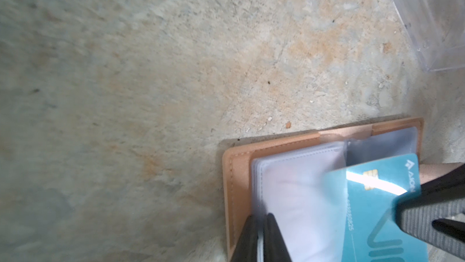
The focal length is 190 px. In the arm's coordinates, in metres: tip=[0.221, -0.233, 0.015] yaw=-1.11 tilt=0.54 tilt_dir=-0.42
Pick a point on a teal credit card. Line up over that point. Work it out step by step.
Teal credit card: pixel (380, 251)
Spot straight below the gripper: (251, 215)
Gap right in the image ≈ 0.087 m
Gap up in the image ≈ -0.039 m
Image right, in the arm's axes = (cos(yaw), sin(yaw)) = (cos(-1.11), sin(-1.11)) = (0.445, -0.896)
Image up, in the arm's axes = (-sin(yaw), cos(yaw)) = (0.896, 0.445)
Move = gap right × image right + gap up × image up = 0.087 × (0.445, -0.896) + (-0.039) × (0.896, 0.445) = (0.004, -0.095) m
New position = tip + move = (0.221, -0.233) + (0.004, -0.095) = (0.225, -0.328) m
Length of the move = √(0.004² + (-0.095)²) = 0.095 m
Already lined up (within 0.02 m)? 0.095 ≥ 0.02, so no
